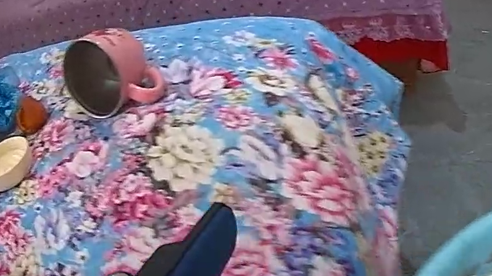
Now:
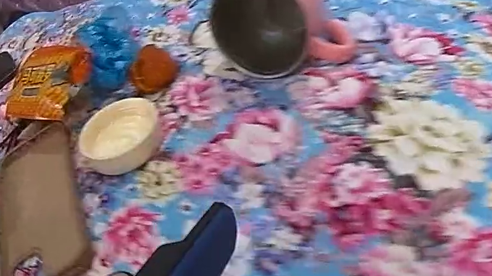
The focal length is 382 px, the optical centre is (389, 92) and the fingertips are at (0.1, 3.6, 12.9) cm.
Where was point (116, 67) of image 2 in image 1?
[5, 114]
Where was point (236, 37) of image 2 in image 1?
[79, 88]
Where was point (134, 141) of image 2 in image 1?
[12, 166]
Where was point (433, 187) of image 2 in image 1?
[178, 189]
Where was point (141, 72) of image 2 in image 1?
[23, 118]
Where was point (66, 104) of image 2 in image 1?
out of view
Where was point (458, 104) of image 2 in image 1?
[213, 127]
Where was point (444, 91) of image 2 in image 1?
[208, 118]
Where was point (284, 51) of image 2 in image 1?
[107, 97]
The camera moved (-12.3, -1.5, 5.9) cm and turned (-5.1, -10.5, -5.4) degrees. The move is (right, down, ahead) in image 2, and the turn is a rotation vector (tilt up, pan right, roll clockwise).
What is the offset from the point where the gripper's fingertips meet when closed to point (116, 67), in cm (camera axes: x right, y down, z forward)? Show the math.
Same point in image 1: (5, 114)
Lens distortion: too large to triangulate
Depth by eye ≈ 22.9 cm
Right of the camera ≈ -20.2 cm
Down from the camera ≈ -1.8 cm
From the fingertips = (right, down, depth) − fingertips = (-20.2, -1.8, 22.9) − (0.1, 3.6, 12.9) = (-20.3, -5.4, 10.0) cm
Is that point where the fingertips would close? no
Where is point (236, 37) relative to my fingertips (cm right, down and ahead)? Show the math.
Same point in image 1: (79, 88)
Lens distortion: too large to triangulate
Depth by eye ≈ 26.9 cm
Right of the camera ≈ -11.5 cm
Down from the camera ≈ -4.2 cm
From the fingertips = (right, down, depth) − fingertips = (-11.5, -4.2, 26.9) − (0.1, 3.6, 12.9) = (-11.6, -7.8, 14.0) cm
Is that point where the fingertips would close? no
